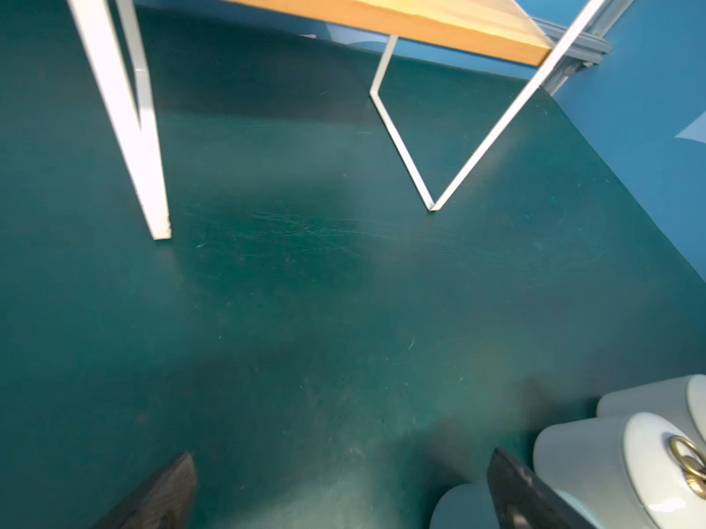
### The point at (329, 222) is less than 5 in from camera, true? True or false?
false

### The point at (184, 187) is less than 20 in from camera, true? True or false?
true

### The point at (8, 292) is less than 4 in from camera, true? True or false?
false

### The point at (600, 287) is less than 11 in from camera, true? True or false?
false

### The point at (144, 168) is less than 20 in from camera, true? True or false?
true

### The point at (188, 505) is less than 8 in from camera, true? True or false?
true

